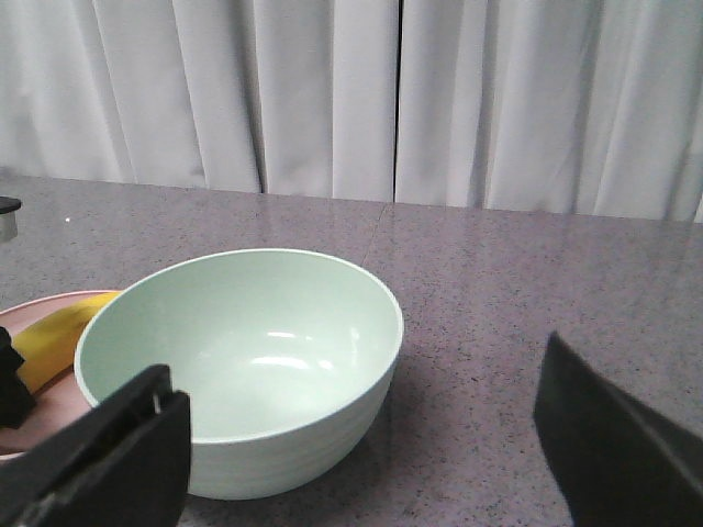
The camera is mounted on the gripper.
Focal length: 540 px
1. which object is farther from the fingertips, the bowl located at (279, 339) or the banana? just the name please. Return JSON.
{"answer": "banana"}
2. To end up at the plate located at (62, 403), should the bowl located at (279, 339) be nudged left or right? Return JSON.
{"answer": "left"}
3. To steer the gripper toward the plate located at (62, 403), which vertical direction in the image is correct? Return JSON.
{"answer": "down"}
